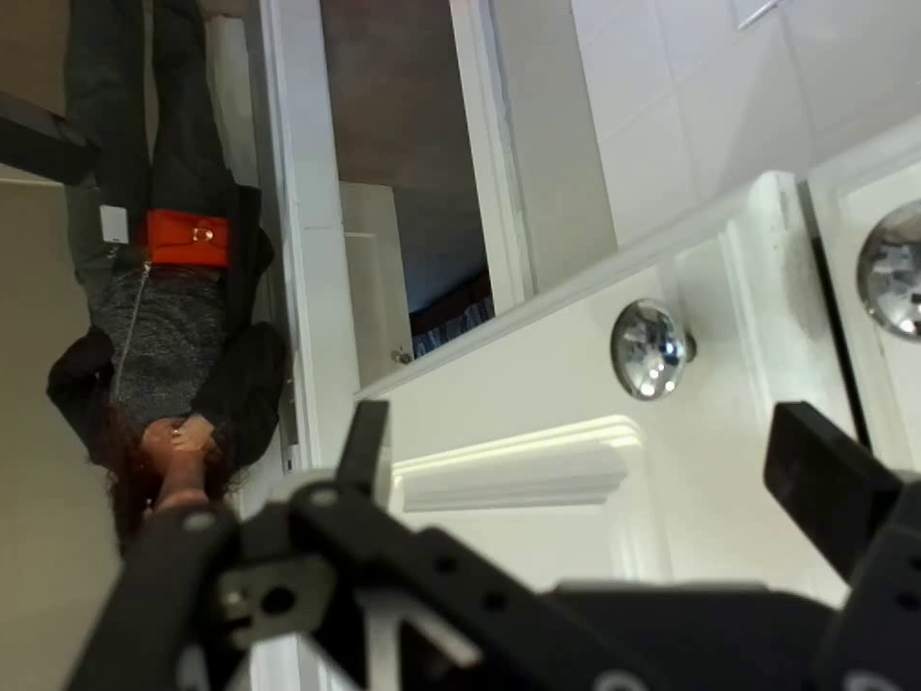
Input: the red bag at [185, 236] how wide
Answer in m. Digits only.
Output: 0.118
